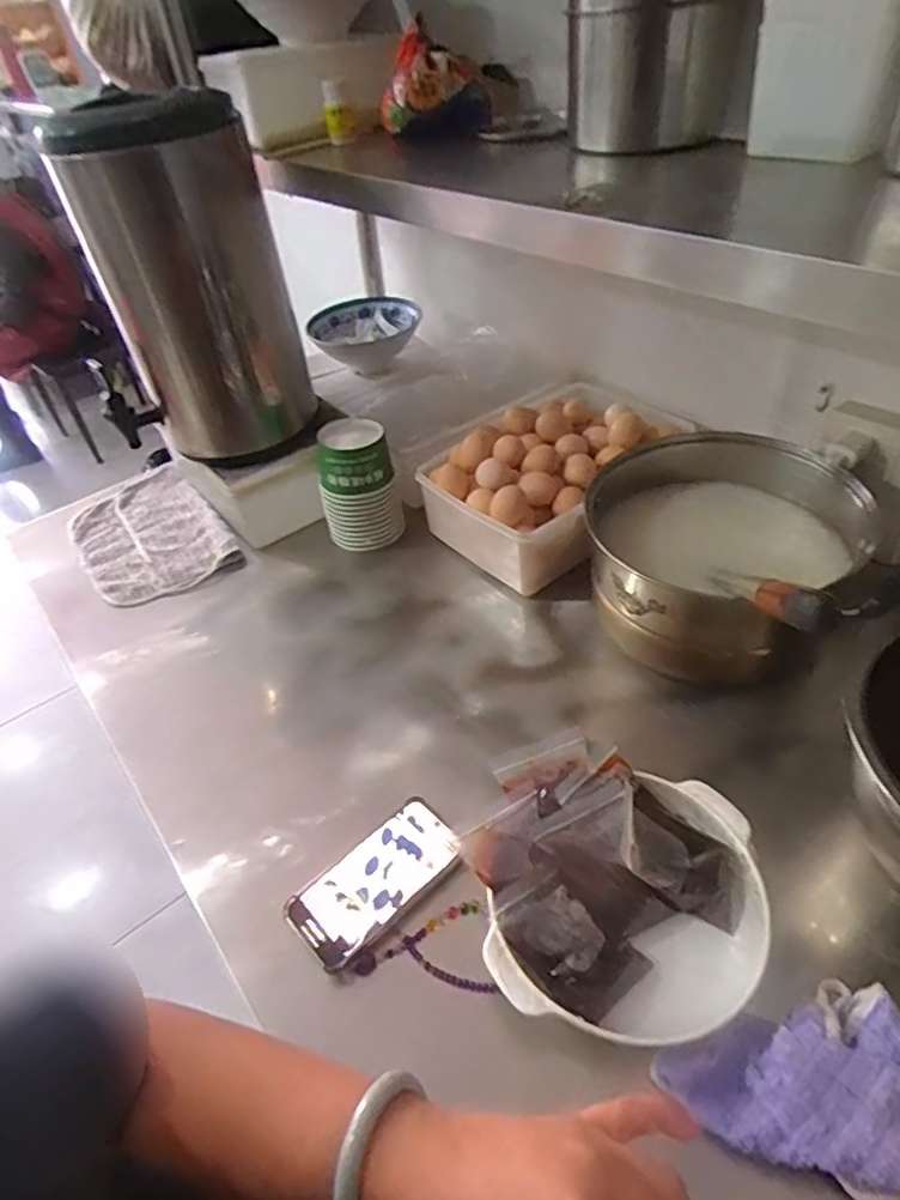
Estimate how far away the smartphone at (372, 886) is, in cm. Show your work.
Edge pixels: (305, 945), (449, 826)
True size parallel to the image plane ~ 16.7 cm
Size in pixels = sqrt((449 - 305)**2 + (945 - 826)**2) = 187 px
Focal length ~ 670 px
Distance = focal length * true size / size in pixels = 670 * 16.7 / 187 = 59.8 cm
